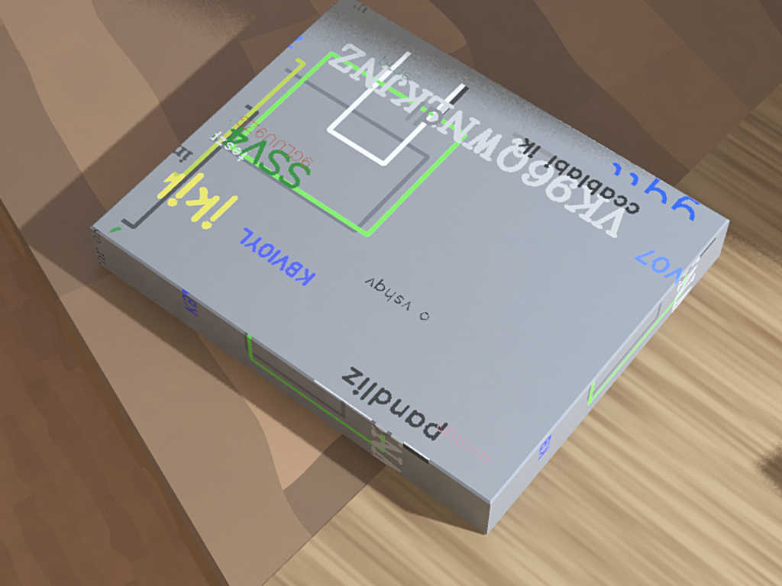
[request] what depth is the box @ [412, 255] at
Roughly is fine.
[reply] 0.63 m.
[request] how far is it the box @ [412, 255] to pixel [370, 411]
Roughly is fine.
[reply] 0.07 m.
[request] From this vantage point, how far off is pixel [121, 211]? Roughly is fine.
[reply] 0.64 m.
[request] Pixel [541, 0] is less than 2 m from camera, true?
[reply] Yes.
